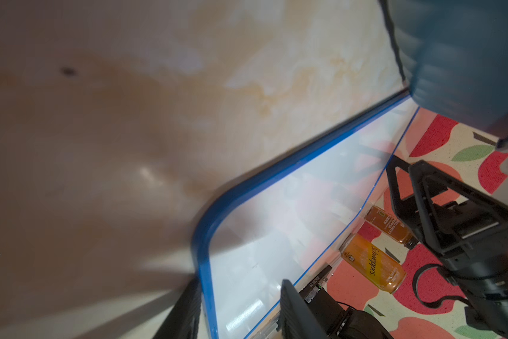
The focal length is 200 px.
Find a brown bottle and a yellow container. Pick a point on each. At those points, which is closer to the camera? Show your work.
Brown bottle: pixel (378, 217), depth ≈ 48.1 cm
Yellow container: pixel (378, 267), depth ≈ 41.0 cm
Depths: 41.0 < 48.1
Closer: yellow container
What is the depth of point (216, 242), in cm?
8.5
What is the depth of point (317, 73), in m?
0.070
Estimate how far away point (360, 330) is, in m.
0.347
